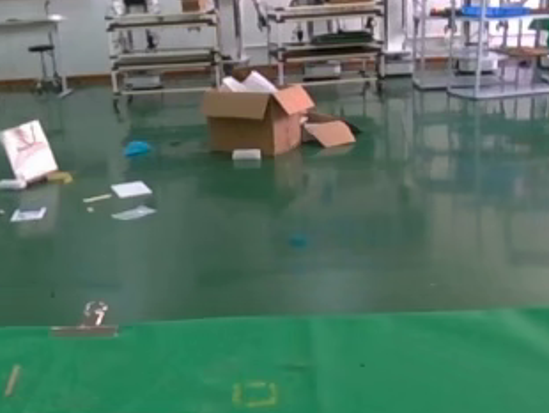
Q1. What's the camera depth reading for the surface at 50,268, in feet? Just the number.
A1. 10.2

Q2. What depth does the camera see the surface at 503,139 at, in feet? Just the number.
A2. 16.2

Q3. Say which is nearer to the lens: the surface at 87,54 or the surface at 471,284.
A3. surface at 471,284

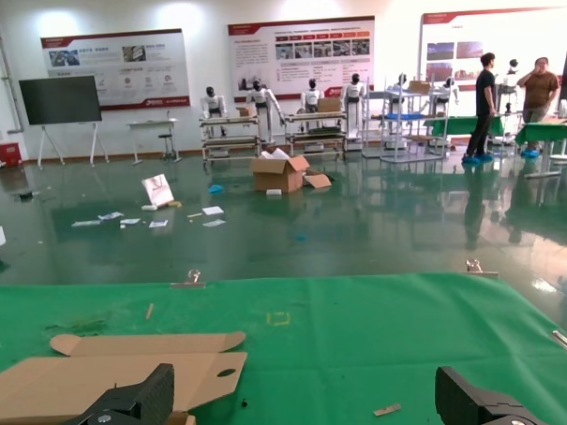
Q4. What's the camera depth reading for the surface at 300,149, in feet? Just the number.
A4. 22.8

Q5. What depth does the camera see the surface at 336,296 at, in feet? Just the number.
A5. 2.3

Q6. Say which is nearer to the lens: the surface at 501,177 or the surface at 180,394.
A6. surface at 180,394

